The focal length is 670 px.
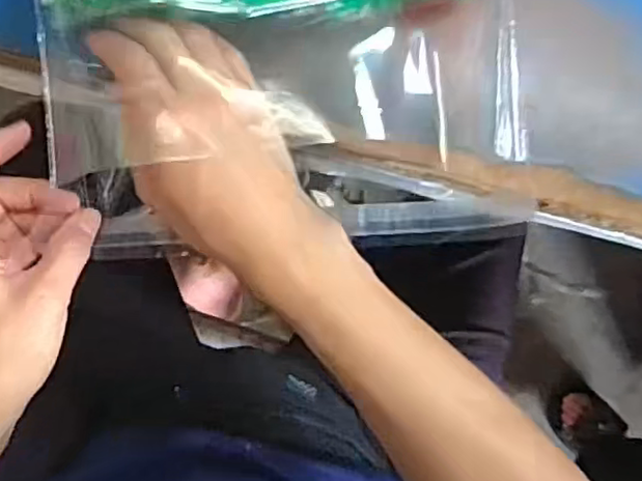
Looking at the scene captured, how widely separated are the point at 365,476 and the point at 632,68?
35.8 cm

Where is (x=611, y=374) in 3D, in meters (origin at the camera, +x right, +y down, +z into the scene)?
(0.505, 0.228, 1.244)

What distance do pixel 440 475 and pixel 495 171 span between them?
6.95 inches

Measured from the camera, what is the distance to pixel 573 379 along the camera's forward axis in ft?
3.91

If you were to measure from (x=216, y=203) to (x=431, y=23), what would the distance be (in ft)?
0.61

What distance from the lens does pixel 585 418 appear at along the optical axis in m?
1.14

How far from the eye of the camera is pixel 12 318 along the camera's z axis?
1.059ft

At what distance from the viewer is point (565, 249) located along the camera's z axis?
1235 mm

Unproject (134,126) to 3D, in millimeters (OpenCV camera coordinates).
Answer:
(-96, -59, 334)

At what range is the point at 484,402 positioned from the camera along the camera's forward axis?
0.35 metres

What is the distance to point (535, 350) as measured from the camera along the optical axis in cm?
121.6

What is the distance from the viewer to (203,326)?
725 mm

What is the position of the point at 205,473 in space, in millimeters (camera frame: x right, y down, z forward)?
(-81, 158, 476)

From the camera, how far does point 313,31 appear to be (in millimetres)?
420

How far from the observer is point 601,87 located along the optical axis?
1.709ft

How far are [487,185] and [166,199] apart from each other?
0.639 ft

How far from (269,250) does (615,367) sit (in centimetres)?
107.3
